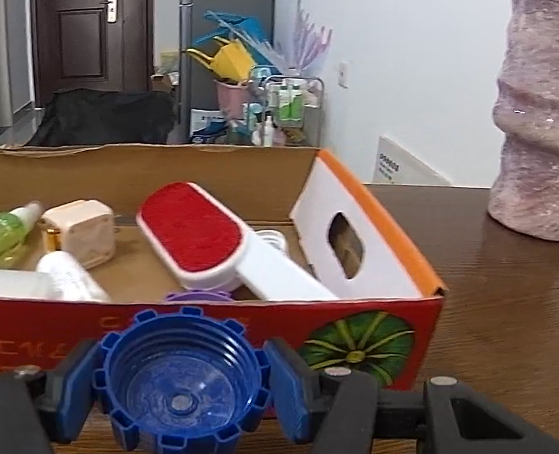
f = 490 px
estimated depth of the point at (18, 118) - 12.0 feet
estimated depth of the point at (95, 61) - 13.5 feet
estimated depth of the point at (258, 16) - 8.9 feet
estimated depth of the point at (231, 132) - 8.1 feet
